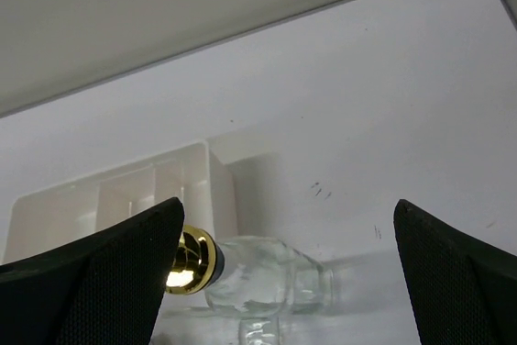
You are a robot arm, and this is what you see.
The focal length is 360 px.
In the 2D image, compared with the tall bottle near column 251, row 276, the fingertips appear higher.
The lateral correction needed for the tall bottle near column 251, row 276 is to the left.
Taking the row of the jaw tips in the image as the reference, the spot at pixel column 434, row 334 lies below it.
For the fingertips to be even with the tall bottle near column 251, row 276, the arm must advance 0.9 centimeters.
